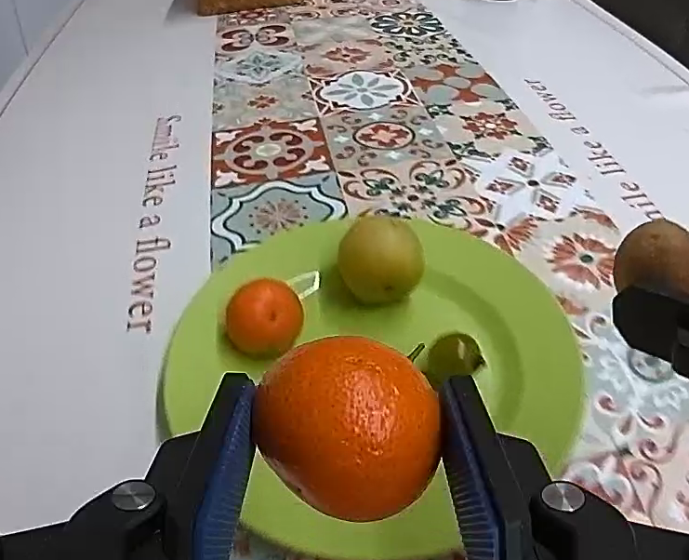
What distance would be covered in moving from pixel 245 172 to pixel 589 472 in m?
0.336

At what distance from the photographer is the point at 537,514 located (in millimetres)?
78

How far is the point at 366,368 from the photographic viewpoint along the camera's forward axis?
0.357 feet

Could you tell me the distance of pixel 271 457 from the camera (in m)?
0.110

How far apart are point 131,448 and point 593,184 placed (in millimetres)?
386

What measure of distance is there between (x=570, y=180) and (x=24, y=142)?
1.718 feet

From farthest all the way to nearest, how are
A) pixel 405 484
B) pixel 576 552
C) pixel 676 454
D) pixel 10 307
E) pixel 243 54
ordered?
pixel 243 54
pixel 10 307
pixel 676 454
pixel 405 484
pixel 576 552

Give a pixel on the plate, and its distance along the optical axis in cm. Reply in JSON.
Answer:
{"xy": [501, 300], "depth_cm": 32.4}

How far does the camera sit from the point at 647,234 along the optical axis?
0.140 metres

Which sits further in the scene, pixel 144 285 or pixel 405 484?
pixel 144 285

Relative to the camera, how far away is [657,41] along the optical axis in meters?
0.680

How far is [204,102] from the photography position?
1.784ft

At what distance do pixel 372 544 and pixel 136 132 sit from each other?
434 millimetres

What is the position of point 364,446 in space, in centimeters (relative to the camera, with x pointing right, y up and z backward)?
(0.4, -3.1, -10.3)

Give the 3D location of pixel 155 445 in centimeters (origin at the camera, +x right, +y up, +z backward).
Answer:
(-9.8, -8.7, -28.0)

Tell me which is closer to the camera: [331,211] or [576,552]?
[576,552]

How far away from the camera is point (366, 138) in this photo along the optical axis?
483 millimetres

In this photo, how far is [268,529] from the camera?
22.8 centimetres
